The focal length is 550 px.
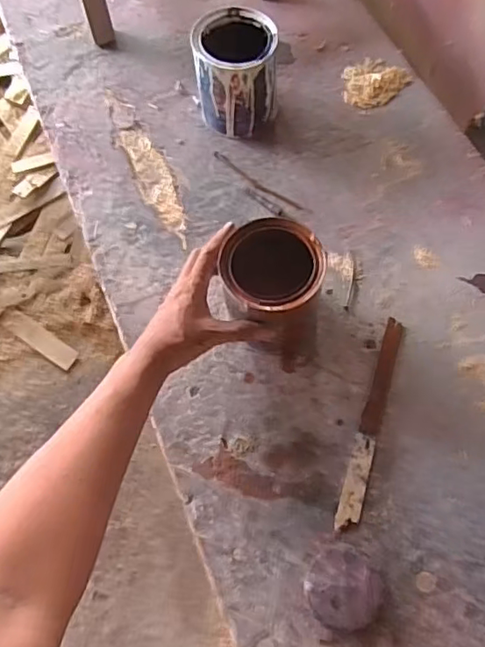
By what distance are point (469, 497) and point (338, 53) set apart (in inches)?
26.43

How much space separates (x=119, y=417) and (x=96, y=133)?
509 mm

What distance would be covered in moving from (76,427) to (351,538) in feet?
1.030

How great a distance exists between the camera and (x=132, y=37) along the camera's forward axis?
89.0cm

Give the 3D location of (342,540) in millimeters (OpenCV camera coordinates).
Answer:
(105, 226, 582)

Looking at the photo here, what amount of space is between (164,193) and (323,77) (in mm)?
309

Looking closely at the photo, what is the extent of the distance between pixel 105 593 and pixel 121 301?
83.5 cm

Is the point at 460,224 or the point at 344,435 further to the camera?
the point at 460,224

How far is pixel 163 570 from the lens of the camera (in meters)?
1.298

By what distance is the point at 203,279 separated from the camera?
0.578 metres

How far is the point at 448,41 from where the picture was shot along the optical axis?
93.8cm

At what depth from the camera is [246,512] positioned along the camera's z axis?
59.9 cm

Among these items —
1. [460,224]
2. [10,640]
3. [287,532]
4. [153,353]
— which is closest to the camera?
[10,640]

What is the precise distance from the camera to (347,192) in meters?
0.758

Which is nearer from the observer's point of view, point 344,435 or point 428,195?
point 344,435

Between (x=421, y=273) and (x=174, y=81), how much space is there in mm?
476

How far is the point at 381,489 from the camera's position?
601mm

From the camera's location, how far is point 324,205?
0.752 metres

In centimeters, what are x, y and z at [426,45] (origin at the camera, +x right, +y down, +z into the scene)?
(34.2, -51.8, 101.2)

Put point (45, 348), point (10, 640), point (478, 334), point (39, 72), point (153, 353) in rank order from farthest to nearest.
point (45, 348), point (39, 72), point (478, 334), point (153, 353), point (10, 640)

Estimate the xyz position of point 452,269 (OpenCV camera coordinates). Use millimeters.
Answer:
(269, -69, 703)

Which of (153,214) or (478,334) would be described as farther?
(153,214)

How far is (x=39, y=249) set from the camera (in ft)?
5.370
